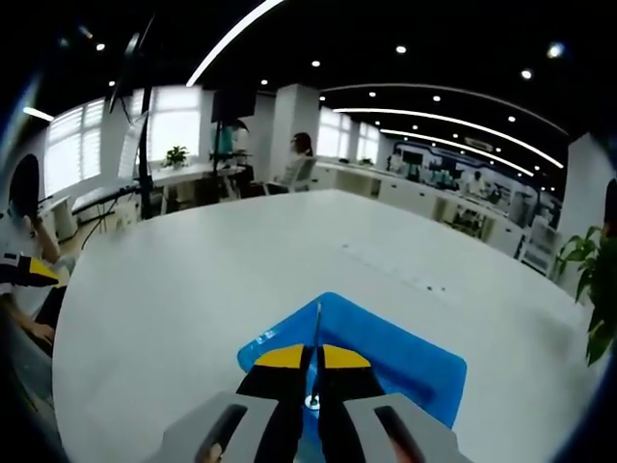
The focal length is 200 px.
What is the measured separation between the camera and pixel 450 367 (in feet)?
0.434

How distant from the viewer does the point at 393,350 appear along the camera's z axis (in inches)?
6.74

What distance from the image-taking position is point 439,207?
7.453ft

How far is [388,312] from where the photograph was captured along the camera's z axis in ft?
0.868

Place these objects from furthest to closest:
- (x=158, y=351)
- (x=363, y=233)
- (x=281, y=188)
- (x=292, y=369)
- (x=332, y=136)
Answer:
(x=332, y=136) > (x=281, y=188) > (x=363, y=233) > (x=158, y=351) > (x=292, y=369)

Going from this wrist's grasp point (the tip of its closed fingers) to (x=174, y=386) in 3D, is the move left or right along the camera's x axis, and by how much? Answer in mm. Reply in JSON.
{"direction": "left", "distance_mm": 135}

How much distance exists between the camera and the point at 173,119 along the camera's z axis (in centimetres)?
290.8

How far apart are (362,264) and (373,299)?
0.330 feet

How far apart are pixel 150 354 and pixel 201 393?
7.8 cm

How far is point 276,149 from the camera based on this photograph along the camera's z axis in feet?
13.388

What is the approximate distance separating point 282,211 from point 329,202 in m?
0.250

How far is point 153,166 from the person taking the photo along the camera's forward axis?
3.093 metres

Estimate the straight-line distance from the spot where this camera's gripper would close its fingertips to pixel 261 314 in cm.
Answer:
13.5

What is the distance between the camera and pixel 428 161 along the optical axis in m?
4.584

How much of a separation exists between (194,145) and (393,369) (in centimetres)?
485.1

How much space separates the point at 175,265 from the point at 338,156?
19.380 feet

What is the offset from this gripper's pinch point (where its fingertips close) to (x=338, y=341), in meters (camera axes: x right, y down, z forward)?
(0.027, 0.042, 0.082)

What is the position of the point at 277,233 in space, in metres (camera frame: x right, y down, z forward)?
(-0.077, -0.032, 0.467)

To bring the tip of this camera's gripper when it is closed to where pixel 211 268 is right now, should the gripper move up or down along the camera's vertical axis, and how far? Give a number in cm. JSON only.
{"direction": "up", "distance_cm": 2.6}

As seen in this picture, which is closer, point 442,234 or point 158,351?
point 158,351

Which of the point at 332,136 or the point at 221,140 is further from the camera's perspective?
the point at 332,136

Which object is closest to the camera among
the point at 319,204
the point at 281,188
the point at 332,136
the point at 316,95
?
the point at 319,204

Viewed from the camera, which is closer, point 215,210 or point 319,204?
point 215,210

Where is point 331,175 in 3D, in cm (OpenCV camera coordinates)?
(33.2, -117.4, 315.0)

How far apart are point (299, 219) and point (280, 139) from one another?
13.411 ft

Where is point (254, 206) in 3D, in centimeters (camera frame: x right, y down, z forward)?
(-18.8, -13.5, 65.1)

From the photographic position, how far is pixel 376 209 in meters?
0.778
